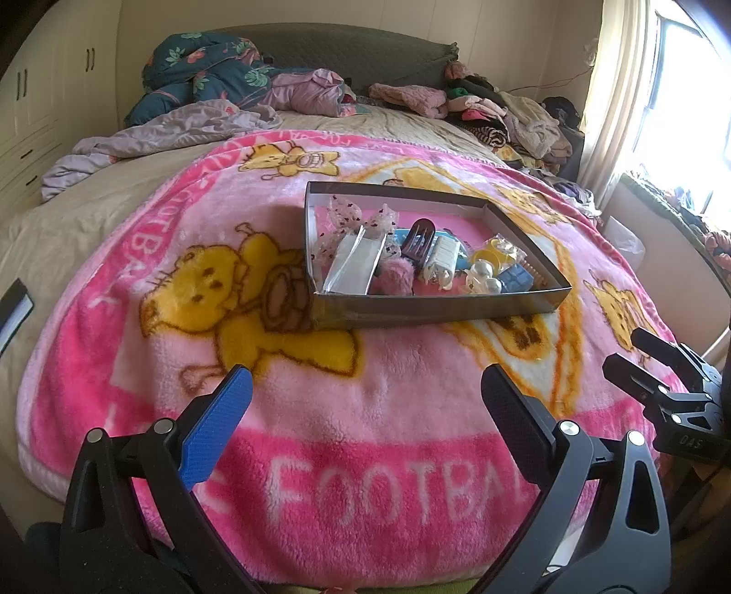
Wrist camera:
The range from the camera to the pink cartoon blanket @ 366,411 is 19.2 centimeters.
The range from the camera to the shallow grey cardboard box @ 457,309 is 24.4 centimeters.
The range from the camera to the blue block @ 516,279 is 27.6 centimeters.
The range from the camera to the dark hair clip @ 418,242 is 30.6 centimeters.
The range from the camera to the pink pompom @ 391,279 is 24.5 centimeters.
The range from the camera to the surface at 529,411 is 7.1 centimeters.
